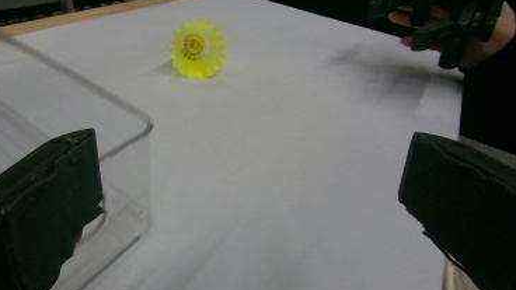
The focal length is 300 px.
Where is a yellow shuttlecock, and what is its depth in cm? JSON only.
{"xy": [198, 44], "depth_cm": 34.2}
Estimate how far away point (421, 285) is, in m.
0.181
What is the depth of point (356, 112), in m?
0.329
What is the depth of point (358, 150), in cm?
27.7
